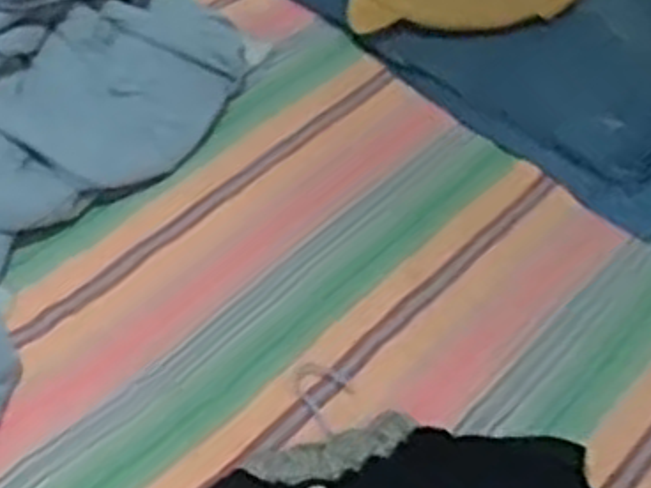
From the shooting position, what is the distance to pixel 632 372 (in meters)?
1.443

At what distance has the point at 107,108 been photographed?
1.327 meters

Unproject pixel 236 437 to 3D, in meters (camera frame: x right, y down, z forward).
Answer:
(-0.087, 0.185, 1.139)

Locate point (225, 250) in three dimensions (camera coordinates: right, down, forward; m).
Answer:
(-0.104, 0.007, 1.211)

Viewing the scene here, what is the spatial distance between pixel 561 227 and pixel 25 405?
70.1cm

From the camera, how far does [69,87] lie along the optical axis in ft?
4.328

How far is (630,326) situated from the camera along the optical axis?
57.91 inches

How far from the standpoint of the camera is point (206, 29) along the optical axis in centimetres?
153.0

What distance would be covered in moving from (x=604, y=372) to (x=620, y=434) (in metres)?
0.071

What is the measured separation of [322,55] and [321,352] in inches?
21.45

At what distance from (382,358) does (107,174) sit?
36.8 cm

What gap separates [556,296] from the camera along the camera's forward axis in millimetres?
1458

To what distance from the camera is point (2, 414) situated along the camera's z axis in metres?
1.076

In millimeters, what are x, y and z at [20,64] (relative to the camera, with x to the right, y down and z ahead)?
(-351, -208, 1309)

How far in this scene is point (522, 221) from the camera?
1404mm

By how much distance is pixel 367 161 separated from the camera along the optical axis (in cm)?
126.4

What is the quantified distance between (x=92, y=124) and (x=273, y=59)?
16.63 inches
